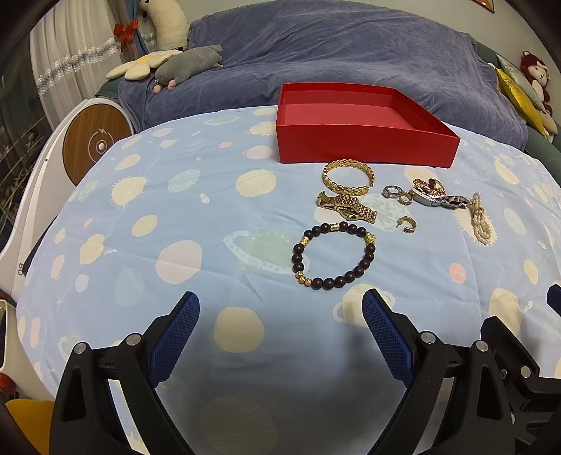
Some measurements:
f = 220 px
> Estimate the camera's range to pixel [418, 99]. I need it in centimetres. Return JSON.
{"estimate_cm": 62.5}
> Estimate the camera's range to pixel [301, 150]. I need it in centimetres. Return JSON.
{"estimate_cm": 23.2}
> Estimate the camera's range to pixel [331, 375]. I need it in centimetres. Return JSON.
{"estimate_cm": 11.0}
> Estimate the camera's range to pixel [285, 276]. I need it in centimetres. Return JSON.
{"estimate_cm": 15.7}
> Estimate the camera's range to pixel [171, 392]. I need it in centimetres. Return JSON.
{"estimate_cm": 10.4}
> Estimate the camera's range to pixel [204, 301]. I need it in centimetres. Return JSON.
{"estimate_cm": 14.9}
